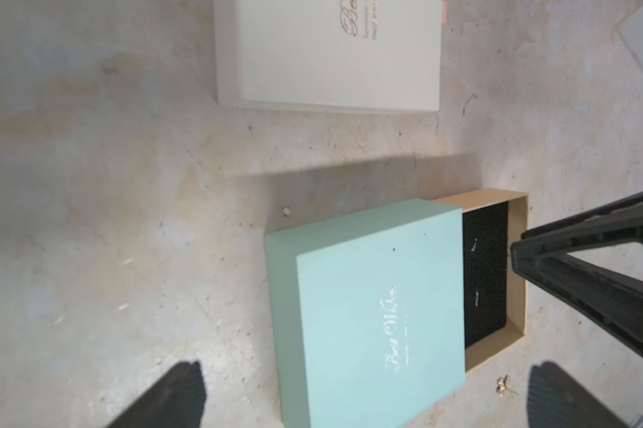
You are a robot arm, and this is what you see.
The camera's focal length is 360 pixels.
what sideways move puts the gripper in line with the mint-green box seen at (366, 271)? No need to be exact.
right 5 millimetres

how far do the fingers have to go forward to get to the mint-green box seen at (366, 271)
No need to be exact.
55 millimetres

